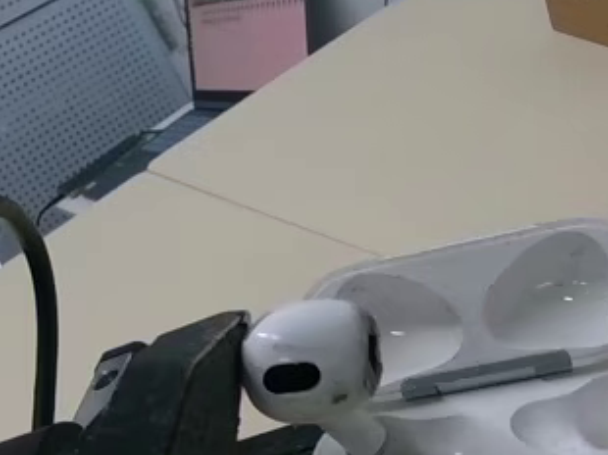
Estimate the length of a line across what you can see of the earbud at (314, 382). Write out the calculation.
True span ~ 1.7 cm
Edges: (245, 386), (378, 379)
Apparent span = sqrt((378 - 245)**2 + (386 - 379)**2) = 133 px
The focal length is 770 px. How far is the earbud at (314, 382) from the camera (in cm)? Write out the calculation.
Depth = focal length * true span / apparent span = 770 * 1.7 / 133 = 9.8 cm
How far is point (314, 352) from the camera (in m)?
0.10
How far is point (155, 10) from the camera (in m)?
1.38
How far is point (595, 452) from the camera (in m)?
0.10
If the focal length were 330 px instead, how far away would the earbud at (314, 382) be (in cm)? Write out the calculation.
Depth = focal length * true span / apparent span = 330 * 1.7 / 133 = 4.2 cm
